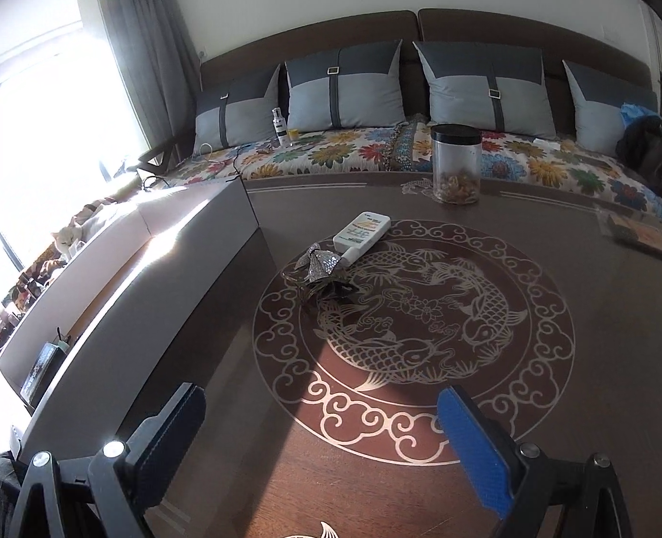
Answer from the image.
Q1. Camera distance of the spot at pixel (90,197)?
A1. I'd say 1.288 meters.

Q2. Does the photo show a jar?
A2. yes

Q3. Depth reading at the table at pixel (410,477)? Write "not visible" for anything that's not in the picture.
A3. That's 0.173 meters.

